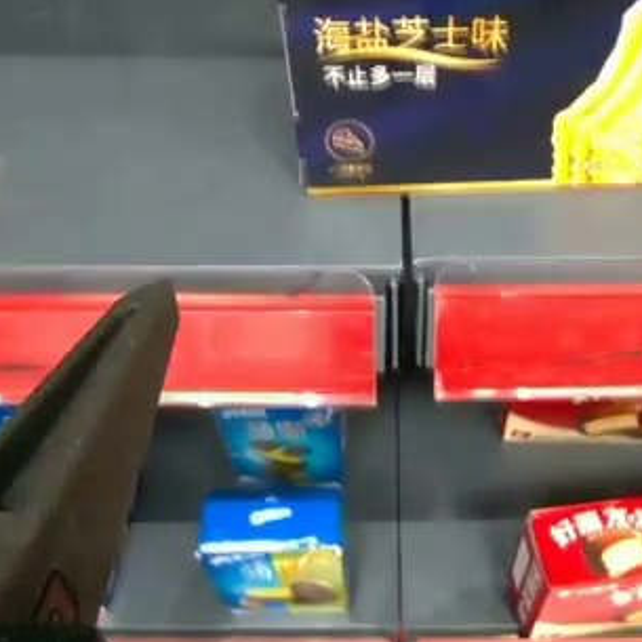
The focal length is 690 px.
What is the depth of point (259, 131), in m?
0.28
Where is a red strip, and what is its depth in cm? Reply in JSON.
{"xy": [529, 335], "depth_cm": 23.6}
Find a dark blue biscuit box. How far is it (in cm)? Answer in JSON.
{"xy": [270, 537], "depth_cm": 46.8}
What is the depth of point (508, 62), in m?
0.22
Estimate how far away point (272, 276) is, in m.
0.23
